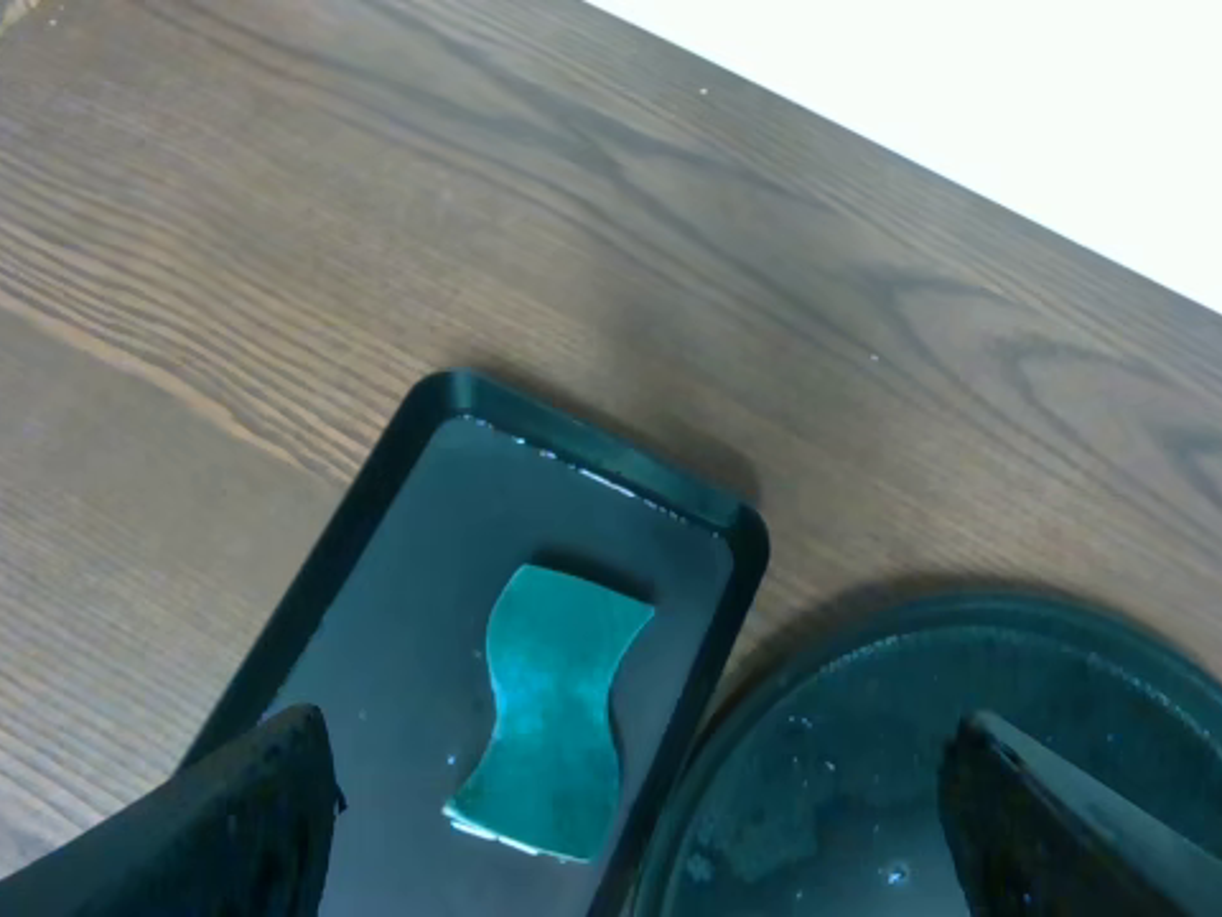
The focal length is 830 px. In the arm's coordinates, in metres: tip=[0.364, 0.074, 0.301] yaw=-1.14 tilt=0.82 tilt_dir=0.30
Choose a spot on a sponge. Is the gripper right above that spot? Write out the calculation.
Sponge: pixel (551, 706)
Going straight down, the gripper lands at: (545, 758)
Offset right in the image ≈ 0.001 m
Offset up in the image ≈ 0.022 m
Image right, in the arm's axes = (cos(yaw), sin(yaw)) = (cos(-1.14), sin(-1.14)) = (0.418, -0.909)
Image up, in the arm's axes = (-sin(yaw), cos(yaw)) = (0.909, 0.418)
Move = offset right · image right + offset up · image up = 0.001 · (0.418, -0.909) + 0.022 · (0.909, 0.418) = (0.020, 0.008) m
New position = tip + move = (0.364, 0.074) + (0.020, 0.008) = (0.384, 0.082) m
Length of the move = √(0.020² + 0.008²) = 0.022 m
Lined up (within 0.02 m)? 0.022 ≥ 0.02, so no
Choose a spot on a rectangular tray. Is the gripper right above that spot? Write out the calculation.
Rectangular tray: pixel (370, 612)
Going straight down, the gripper lands at: (545, 758)
Offset right in the image ≈ -0.087 m
Offset up in the image ≈ 0.065 m
Image right, in the arm's axes = (cos(yaw), sin(yaw)) = (cos(-1.14), sin(-1.14)) = (0.418, -0.909)
Image up, in the arm's axes = (-sin(yaw), cos(yaw)) = (0.909, 0.418)
Move = offset right · image right + offset up · image up = -0.087 · (0.418, -0.909) + 0.065 · (0.909, 0.418) = (0.023, 0.106) m
New position = tip + move = (0.364, 0.074) + (0.023, 0.106) = (0.387, 0.180) m
Length of the move = √(0.023² + 0.106²) = 0.108 m
Lined up (within 0.02 m)? 0.108 ≥ 0.02, so no
